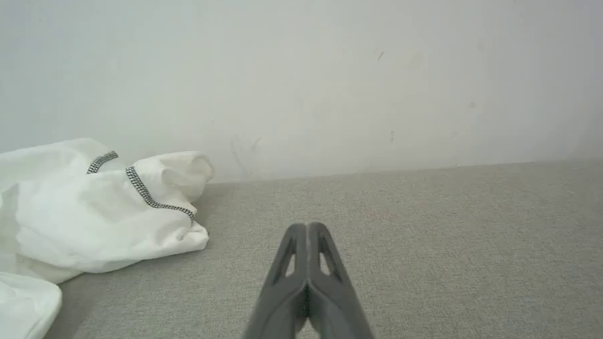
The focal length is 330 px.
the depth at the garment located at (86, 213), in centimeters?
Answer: Around 27.4 centimetres.
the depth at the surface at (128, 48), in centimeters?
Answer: Around 47.4 centimetres.
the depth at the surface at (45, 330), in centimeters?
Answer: Around 22.8 centimetres.
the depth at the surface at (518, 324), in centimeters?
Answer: Around 21.0 centimetres.
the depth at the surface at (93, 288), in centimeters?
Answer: Around 28.5 centimetres.
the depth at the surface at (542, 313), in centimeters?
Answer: Around 21.5 centimetres.
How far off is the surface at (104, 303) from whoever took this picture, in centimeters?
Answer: Around 26.9 centimetres.
